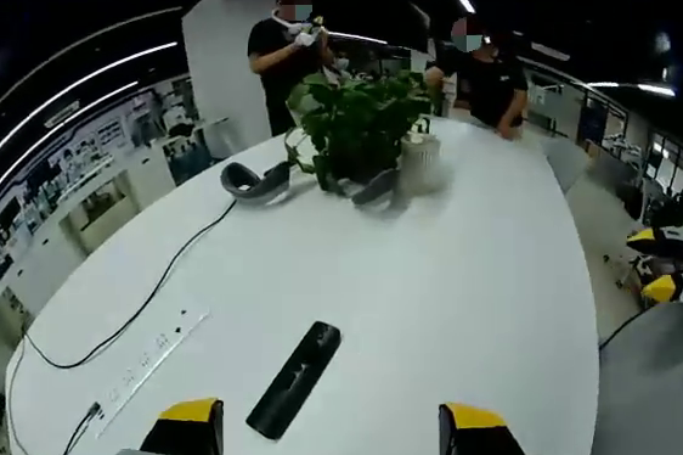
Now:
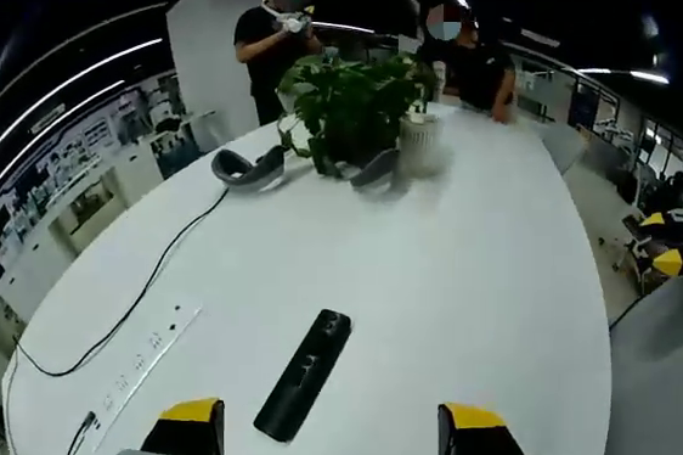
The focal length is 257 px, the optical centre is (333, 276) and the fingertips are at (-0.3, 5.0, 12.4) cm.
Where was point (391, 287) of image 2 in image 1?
[383, 302]
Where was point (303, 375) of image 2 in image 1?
[294, 380]
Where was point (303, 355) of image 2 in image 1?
[294, 363]
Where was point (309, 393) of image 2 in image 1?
[299, 396]
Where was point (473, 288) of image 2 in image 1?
[463, 304]
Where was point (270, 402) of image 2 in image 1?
[262, 402]
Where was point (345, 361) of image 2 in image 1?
[335, 369]
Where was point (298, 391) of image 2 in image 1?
[288, 394]
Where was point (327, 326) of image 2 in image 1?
[319, 337]
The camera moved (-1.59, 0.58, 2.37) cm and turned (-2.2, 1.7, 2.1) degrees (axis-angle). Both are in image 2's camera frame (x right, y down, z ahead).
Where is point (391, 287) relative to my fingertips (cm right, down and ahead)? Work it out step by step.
In image 1: (383, 302)
Lens distortion: too large to triangulate
Depth ≈ 31.4 cm
Right of the camera = (x - centre x) · depth / focal length = (391 - 333) · 31.4 / 257 = 7.1 cm
Down from the camera = (y - centre y) · depth / focal length = (287 - 276) · 31.4 / 257 = 1.3 cm
From the fingertips = (right, down, depth) - fingertips = (7.1, 1.3, 31.4) - (-0.3, 5.0, 12.4) = (7.4, -3.7, 19.0) cm
Between the fingers? no
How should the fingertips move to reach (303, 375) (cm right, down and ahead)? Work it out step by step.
In image 1: (294, 380)
Lens distortion: too large to triangulate
Depth ≈ 23.7 cm
Right of the camera ≈ -2.9 cm
Down from the camera ≈ 9.7 cm
From the fingertips = (right, down, depth) - fingertips = (-2.9, 9.7, 23.7) - (-0.3, 5.0, 12.4) = (-2.6, 4.7, 11.3) cm
Between the fingers? no
